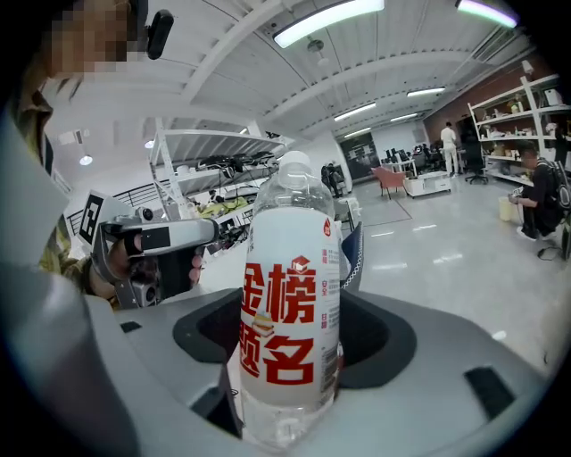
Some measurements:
What's the spatial distance between the surface at (x=384, y=206) and the bottle at pixel (x=289, y=304)? A rough figure will do.
Answer:
3.4 m
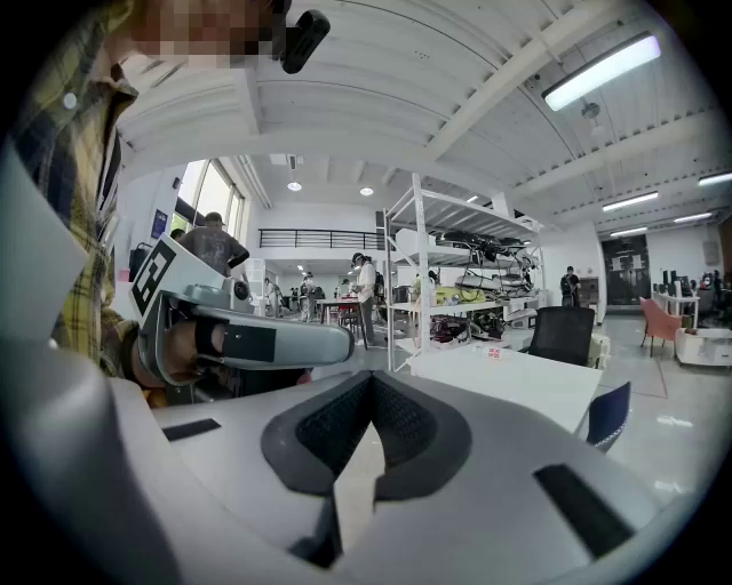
What's the spatial distance between the surface at (x=324, y=352) and the table at pixel (x=515, y=384)? A rough figure will do.
Answer:
0.8 m
